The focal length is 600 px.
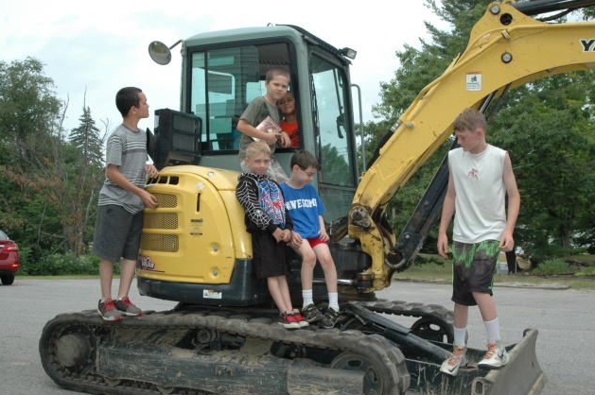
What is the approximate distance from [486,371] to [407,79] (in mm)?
20959

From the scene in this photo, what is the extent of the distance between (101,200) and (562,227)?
24.4 m

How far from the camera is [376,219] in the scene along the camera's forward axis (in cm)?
501

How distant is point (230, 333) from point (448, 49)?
21858mm

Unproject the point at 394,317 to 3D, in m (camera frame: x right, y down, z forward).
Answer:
(1.39, 1.70, 8.51)

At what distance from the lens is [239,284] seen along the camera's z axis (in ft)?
14.9

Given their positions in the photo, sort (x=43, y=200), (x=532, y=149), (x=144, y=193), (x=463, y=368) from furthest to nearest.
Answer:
(x=43, y=200)
(x=532, y=149)
(x=144, y=193)
(x=463, y=368)

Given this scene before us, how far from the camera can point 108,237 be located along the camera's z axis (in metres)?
4.83

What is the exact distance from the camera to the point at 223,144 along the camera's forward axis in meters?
5.37

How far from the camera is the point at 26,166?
4064 centimetres

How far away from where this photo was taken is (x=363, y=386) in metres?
4.04

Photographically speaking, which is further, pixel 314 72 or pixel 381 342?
pixel 314 72

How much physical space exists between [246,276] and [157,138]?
4.79ft

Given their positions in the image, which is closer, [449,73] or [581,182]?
[449,73]

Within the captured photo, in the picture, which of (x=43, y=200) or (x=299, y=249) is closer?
(x=299, y=249)

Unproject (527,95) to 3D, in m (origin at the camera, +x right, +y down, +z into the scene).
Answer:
(8.39, -3.71, 21.81)

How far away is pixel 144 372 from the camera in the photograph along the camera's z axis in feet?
15.6

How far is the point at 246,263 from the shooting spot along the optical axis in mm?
4535

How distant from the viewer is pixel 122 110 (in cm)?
500

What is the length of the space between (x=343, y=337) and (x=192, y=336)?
1490 millimetres

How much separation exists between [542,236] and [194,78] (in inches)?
834

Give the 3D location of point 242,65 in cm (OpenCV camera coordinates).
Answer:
(-48, -116, 526)

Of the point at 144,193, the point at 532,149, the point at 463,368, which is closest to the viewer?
the point at 463,368
